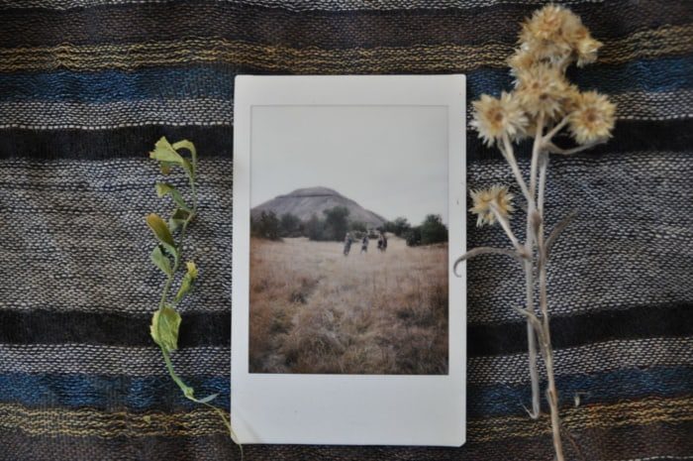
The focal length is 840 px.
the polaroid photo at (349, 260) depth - 20.0 cm
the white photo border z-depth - 19.9 cm
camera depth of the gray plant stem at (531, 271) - 18.4 cm
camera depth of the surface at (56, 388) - 20.1 cm
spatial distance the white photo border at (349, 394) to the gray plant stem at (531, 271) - 5.2 cm
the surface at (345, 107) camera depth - 20.0 cm
